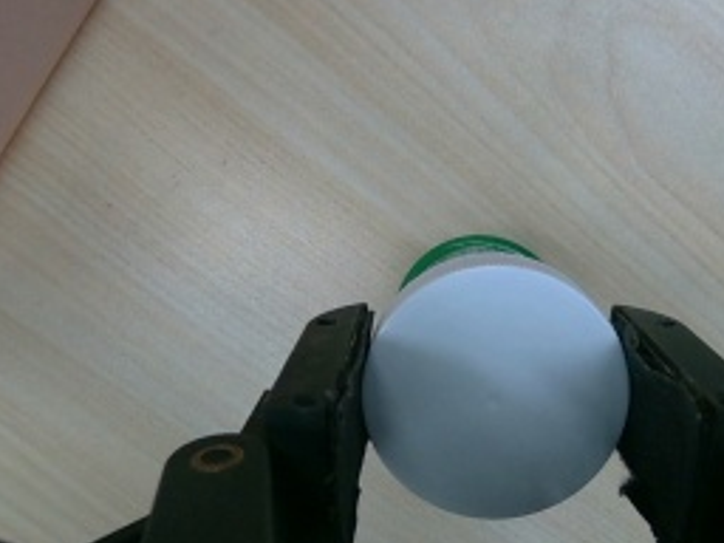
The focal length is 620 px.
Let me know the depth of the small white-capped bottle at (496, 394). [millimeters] Around 85 millimeters.
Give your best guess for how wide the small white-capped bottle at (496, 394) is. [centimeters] 3.7 centimeters or so.
